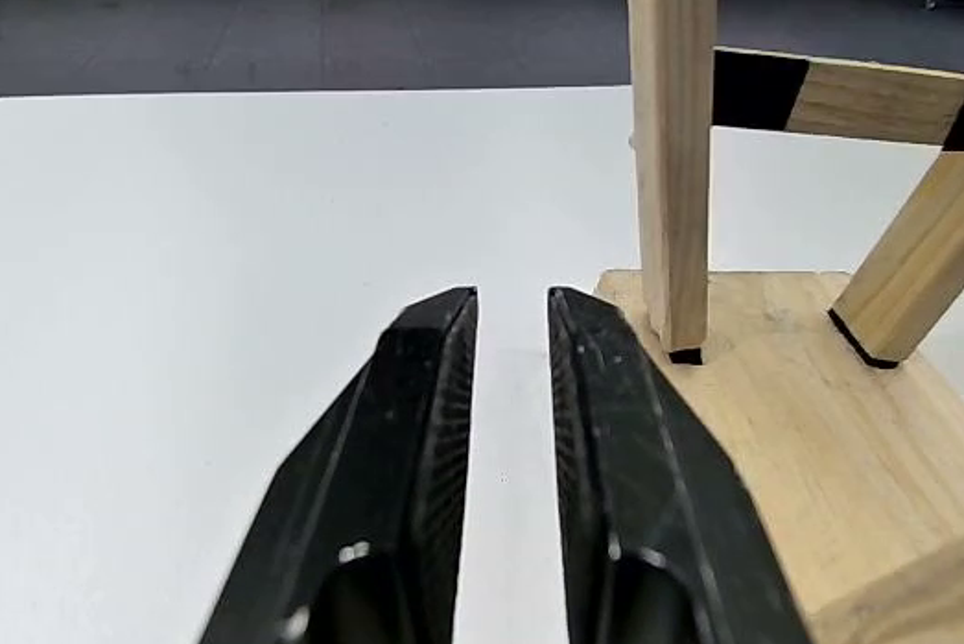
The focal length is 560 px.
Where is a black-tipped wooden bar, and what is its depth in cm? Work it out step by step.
Position in the image: (765, 89)
Edge pixels: (868, 139), (876, 64)
Span in pixels = √((876 − 868)² + (139 − 64)²) = 75 px
Physical span ≈ 2.5 cm
Depth = focal length × physical span / span in pixels = 560 × 2.5 / 75 = 18.7 cm
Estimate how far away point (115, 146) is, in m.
0.39
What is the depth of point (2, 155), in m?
0.37
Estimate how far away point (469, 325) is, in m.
0.09
